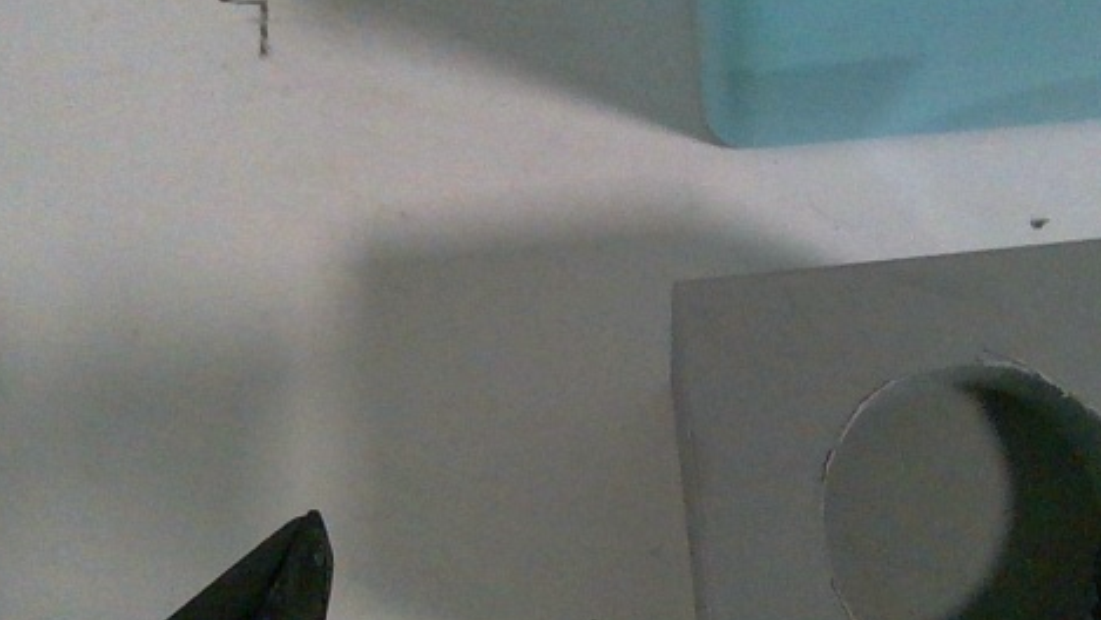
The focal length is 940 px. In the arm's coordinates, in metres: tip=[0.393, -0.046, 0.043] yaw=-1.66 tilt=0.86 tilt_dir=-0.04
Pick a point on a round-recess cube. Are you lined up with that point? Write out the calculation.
Round-recess cube: at (775, 456)
Going straight down, the gripper lands at: (664, 598)
Offset right in the picture ≈ 0.016 m
Offset up in the picture ≈ 0.017 m
Picture right, in the arm's axes = (cos(yaw), sin(yaw)) = (cos(-1.66), sin(-1.66)) = (-0.089, -0.996)
Picture up, in the arm's axes = (-sin(yaw), cos(yaw)) = (0.996, -0.089)
Move = offset right × picture right + offset up × picture up = 0.016 × (-0.089, -0.996) + 0.017 × (0.996, -0.089) = (0.016, -0.017) m
Goal = tip + move = (0.393, -0.046) + (0.016, -0.017) = (0.409, -0.063) m
Length of the move = √(0.016² + (-0.017)²) = 0.023 m
Lined up (within 0.02 m)? 0.023 ≥ 0.02, so no
